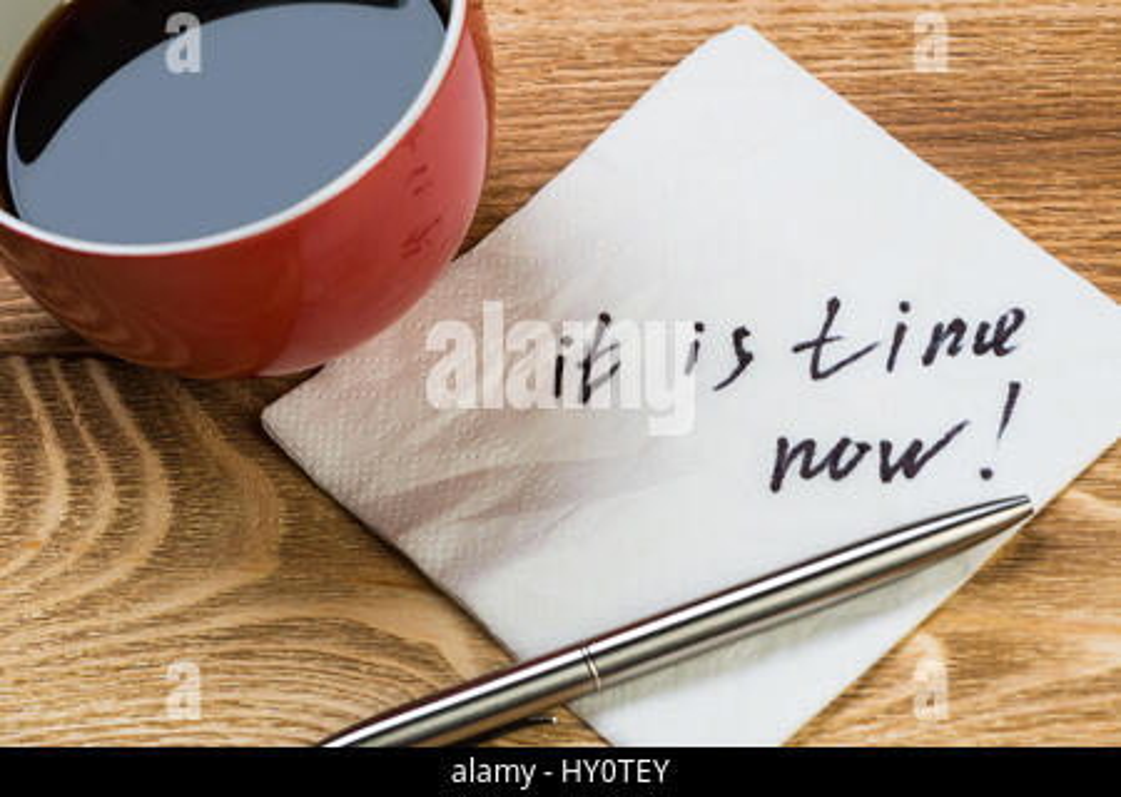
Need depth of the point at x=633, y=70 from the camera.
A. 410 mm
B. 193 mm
A.
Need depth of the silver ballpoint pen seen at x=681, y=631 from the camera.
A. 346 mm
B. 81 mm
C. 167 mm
A.
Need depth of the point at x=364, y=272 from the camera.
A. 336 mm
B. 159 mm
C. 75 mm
A.
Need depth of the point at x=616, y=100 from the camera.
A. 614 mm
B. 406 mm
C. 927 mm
B.
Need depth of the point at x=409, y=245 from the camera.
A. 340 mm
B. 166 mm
A.
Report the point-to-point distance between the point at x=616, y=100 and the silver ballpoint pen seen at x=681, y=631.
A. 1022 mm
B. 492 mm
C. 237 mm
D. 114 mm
D.
